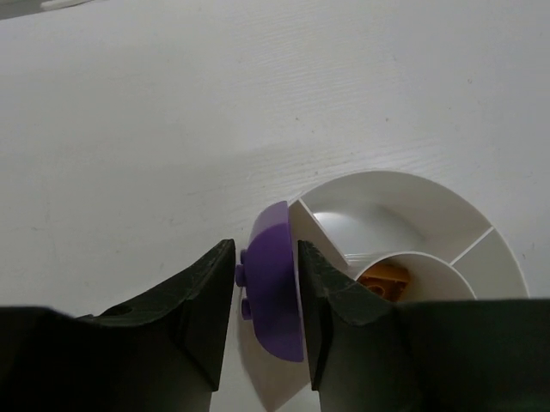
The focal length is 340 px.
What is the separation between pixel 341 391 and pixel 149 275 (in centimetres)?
21.1

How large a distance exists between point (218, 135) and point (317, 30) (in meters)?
0.13

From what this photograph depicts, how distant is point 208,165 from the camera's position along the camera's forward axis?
264 mm

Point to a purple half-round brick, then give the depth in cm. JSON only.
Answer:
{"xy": [275, 283], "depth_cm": 13.6}

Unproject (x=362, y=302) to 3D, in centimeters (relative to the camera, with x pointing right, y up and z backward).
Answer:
(2.0, -2.2, -7.9)

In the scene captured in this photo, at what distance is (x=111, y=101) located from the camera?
0.879ft

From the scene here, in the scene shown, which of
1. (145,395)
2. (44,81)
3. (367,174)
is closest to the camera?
(145,395)

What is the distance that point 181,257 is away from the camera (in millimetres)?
251

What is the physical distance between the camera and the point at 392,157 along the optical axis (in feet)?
0.90

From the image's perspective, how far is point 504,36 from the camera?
302 millimetres

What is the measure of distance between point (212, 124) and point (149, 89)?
59 mm

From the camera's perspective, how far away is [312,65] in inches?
11.20

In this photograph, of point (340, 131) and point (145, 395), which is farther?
point (340, 131)

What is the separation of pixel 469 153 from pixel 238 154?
0.19 metres

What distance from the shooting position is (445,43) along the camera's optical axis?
297 millimetres

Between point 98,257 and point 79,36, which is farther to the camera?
point 79,36

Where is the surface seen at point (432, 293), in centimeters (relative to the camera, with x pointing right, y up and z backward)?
(7.7, -4.1, -16.5)

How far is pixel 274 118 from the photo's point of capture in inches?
10.79
